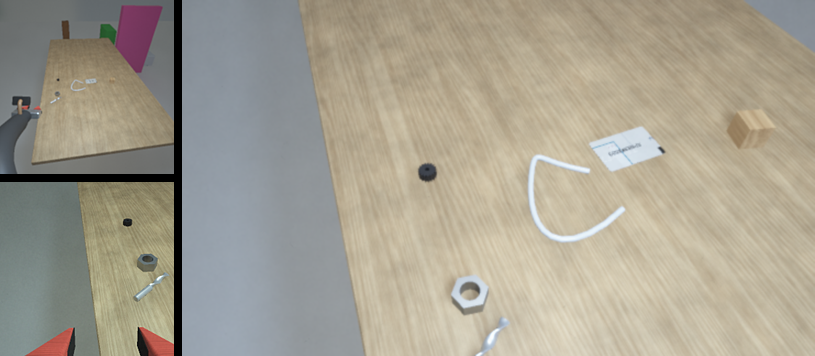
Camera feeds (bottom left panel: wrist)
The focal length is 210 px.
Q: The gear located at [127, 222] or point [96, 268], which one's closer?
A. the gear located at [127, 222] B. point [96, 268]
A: B. point [96, 268]
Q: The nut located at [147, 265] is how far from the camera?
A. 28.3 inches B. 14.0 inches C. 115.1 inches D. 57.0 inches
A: B. 14.0 inches
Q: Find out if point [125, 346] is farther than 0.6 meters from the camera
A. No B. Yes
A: A. No
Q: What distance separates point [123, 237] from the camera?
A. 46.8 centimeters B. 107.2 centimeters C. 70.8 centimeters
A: A. 46.8 centimeters
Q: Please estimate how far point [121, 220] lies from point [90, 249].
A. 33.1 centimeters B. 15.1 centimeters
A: B. 15.1 centimeters
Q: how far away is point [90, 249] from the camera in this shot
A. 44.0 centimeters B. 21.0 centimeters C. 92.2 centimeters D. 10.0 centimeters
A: A. 44.0 centimeters
